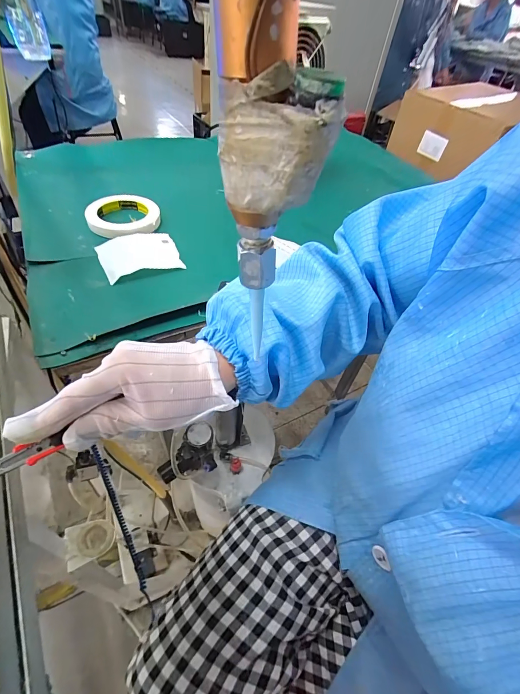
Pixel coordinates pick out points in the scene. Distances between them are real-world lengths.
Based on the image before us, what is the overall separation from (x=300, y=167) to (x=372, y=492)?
25.1 cm

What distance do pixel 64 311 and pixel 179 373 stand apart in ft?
0.788

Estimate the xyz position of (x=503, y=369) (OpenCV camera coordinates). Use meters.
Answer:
(0.144, 0.014, 0.198)

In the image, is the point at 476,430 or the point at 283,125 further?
the point at 476,430

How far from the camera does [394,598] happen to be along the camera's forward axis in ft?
0.877

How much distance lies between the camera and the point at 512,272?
197mm

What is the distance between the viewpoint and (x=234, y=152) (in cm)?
12.0

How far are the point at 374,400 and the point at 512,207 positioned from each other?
15.6cm

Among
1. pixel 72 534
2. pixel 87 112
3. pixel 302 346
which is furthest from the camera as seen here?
pixel 87 112

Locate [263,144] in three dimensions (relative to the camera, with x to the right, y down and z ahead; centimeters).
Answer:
(0.1, -6.8, 11.2)

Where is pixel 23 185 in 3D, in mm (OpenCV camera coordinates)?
(-408, -276, 560)

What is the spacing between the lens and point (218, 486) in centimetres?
53.8

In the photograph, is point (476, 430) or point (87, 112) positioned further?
point (87, 112)

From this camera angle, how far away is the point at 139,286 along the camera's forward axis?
41.8cm

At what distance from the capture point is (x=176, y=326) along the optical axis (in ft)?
1.269

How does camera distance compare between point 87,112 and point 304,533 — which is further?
point 87,112

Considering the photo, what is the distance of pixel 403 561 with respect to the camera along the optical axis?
0.220 m

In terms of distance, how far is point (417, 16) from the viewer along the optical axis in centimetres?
199.9

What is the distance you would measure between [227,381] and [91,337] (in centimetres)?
19.6

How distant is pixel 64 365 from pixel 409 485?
1.110 ft

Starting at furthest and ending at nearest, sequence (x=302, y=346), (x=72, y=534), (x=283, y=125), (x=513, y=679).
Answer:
1. (x=72, y=534)
2. (x=302, y=346)
3. (x=513, y=679)
4. (x=283, y=125)

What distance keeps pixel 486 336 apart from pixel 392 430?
92mm

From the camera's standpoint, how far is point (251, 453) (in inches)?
22.49
